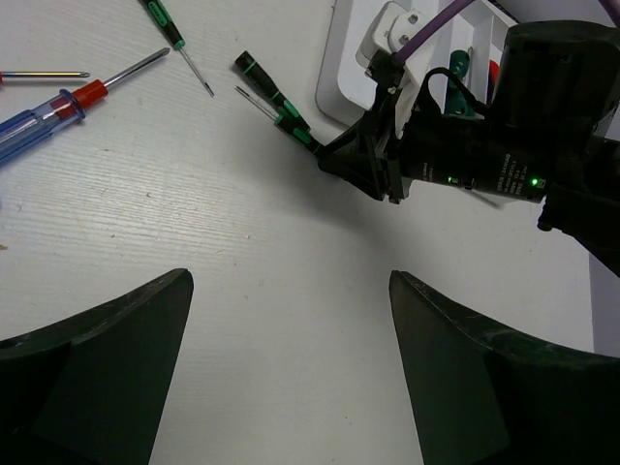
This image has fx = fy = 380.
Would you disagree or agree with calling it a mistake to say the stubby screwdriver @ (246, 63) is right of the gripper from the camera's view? agree
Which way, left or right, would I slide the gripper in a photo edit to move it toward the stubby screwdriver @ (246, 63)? left
